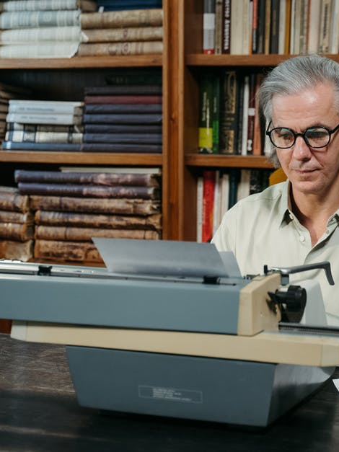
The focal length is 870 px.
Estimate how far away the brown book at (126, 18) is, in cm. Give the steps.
Edge pixels: (80, 21), (163, 17)
Real size ≈ 26.9 cm
Size in pixels = √((163 − 80)² + (21 − 17)²) = 83 px
Distance = focal length × real size ÷ size in pixels = 870 × 26.9 ÷ 83 = 282.0 cm
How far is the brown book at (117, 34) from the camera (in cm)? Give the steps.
Edge pixels: (81, 37), (163, 33)
Real size ≈ 26.6 cm
Size in pixels = √((163 − 81)² + (37 − 33)²) = 82 px
Distance = focal length × real size ÷ size in pixels = 870 × 26.6 ÷ 82 = 282.2 cm
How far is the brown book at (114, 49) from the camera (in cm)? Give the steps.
Edge pixels: (77, 50), (163, 47)
Real size ≈ 27.8 cm
Size in pixels = √((163 − 77)² + (50 − 47)²) = 86 px
Distance = focal length × real size ÷ size in pixels = 870 × 27.8 ÷ 86 = 281.2 cm
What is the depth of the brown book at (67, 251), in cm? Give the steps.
Edge pixels: (33, 250), (98, 253)
Real size ≈ 22.2 cm
Size in pixels = √((98 − 33)² + (253 − 250)²) = 65 px
Distance = focal length × real size ÷ size in pixels = 870 × 22.2 ÷ 65 = 297.1 cm
